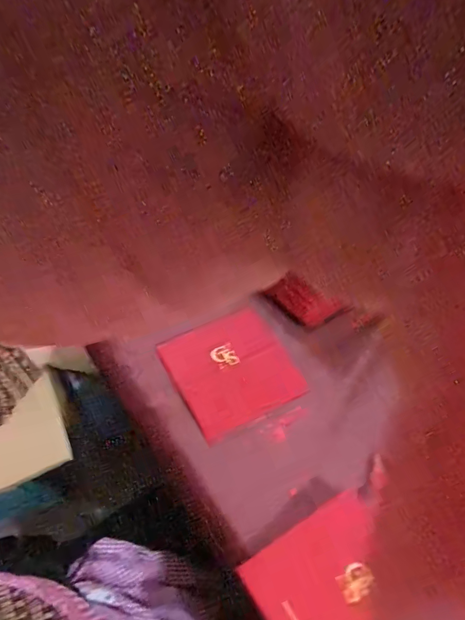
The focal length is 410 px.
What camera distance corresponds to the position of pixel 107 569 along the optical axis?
0.47 meters

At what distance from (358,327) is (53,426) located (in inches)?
15.22

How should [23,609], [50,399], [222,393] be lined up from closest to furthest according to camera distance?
1. [23,609]
2. [50,399]
3. [222,393]

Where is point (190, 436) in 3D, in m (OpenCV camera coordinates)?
(-0.052, 0.157, 0.478)

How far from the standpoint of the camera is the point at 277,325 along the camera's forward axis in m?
0.52

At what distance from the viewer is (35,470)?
1.502 ft

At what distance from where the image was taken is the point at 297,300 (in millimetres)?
516

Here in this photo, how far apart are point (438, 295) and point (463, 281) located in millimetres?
29

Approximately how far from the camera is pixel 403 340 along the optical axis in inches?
19.45

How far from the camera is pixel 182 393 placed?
488 millimetres

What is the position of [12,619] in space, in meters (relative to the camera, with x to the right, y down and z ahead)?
(-0.136, 0.191, 0.223)

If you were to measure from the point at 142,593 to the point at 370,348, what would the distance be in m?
0.43

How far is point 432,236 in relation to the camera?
470 mm

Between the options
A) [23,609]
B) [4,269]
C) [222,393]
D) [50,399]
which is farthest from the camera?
[222,393]

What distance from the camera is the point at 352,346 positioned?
509mm

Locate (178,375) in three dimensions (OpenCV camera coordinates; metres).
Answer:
(-0.066, 0.083, 0.488)

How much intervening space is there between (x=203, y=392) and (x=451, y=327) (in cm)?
30.2

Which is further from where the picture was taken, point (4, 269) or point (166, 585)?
point (166, 585)

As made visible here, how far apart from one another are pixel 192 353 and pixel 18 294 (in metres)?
0.20

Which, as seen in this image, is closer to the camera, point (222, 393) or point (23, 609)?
point (23, 609)

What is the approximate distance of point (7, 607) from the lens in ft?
0.73

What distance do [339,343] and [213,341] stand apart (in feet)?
0.52

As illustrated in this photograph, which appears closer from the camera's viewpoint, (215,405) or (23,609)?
(23,609)
